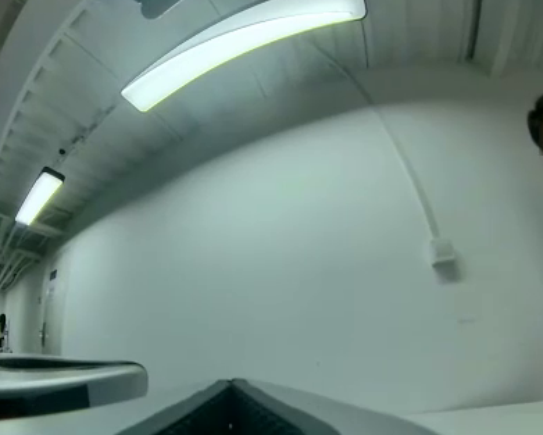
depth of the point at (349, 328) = 72 centimetres
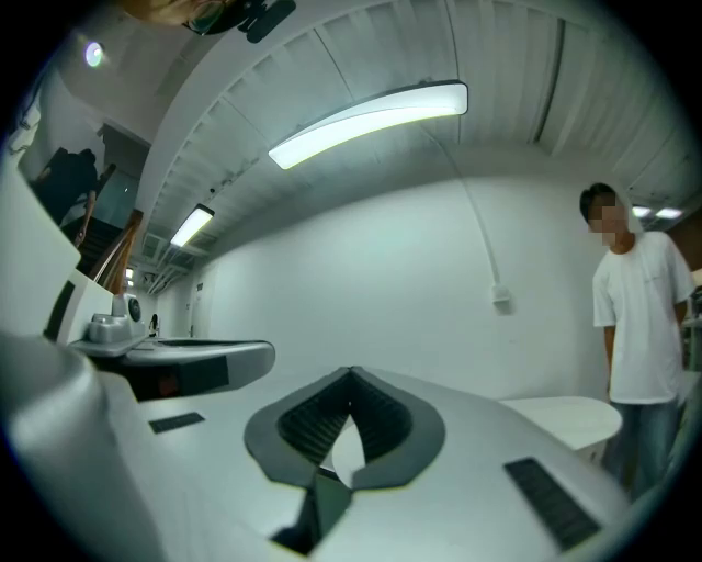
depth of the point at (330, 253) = 127 centimetres
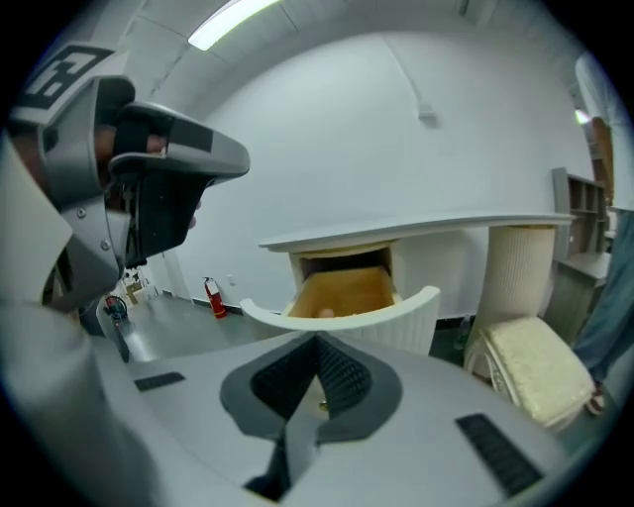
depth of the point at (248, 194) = 106 centimetres
